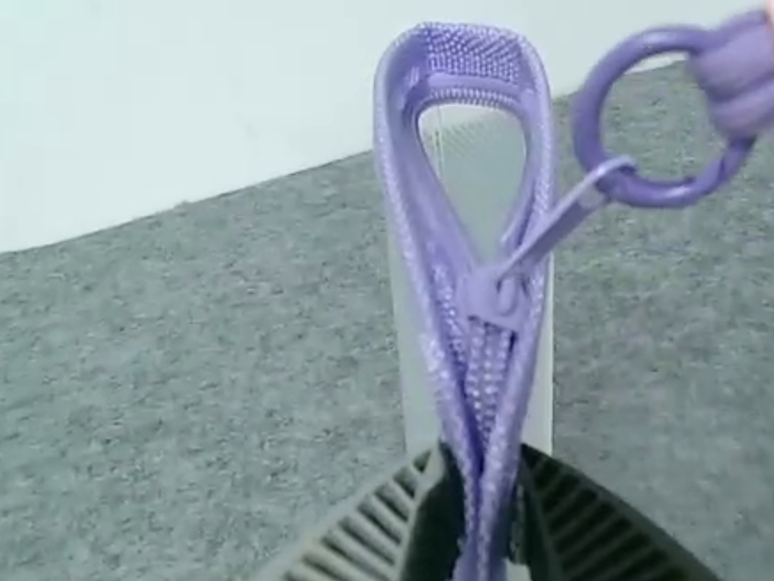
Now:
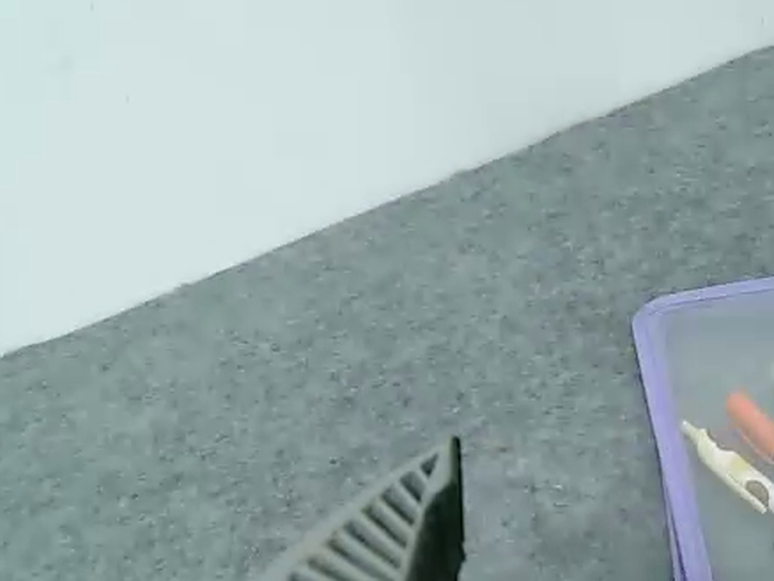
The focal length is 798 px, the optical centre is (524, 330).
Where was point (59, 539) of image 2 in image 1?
[19, 481]
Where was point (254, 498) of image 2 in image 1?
[237, 462]
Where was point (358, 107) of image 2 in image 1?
[395, 26]
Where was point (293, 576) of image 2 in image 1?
on the gripper
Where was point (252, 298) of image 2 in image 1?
[257, 228]
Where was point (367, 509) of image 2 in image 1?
on the gripper
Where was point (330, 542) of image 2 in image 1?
on the gripper
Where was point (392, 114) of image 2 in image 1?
hidden
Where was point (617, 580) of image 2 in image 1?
out of view
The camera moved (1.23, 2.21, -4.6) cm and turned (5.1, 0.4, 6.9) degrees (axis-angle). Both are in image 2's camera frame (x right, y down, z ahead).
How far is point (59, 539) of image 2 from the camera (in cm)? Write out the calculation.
Match in image 1: (19, 481)
Lens distortion: small
With the camera's turn undone = (19, 481) rotated by (-5.1, -0.4, -6.9) degrees = (25, 619)
Parallax in y = 619 − 539 = 80 px
Pixels from centre = 619 − 330 = 289 px
Depth = (focal length × move down − pixels from centre × move ahead) / parallax = (798 × 2.21 − 289 × (-4.6)) / 80 = (1763.58 − (-1329.4)) / 80 = 3092.98 / 80 = 38.7 cm
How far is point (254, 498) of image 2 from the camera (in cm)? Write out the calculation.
Match in image 1: (237, 462)
Lens distortion: small
With the camera's turn undone = (237, 462) rotated by (-5.1, -0.4, -6.9) degrees = (247, 572)
Parallax in y = 572 − 498 = 74 px
Pixels from centre = 572 − 330 = 242 px
Depth = (focal length × move down − pixels from centre × move ahead) / parallax = (798 × 2.21 − 242 × (-4.6)) / 74 = (1763.58 − (-1113.2)) / 74 = 2876.78 / 74 = 38.9 cm
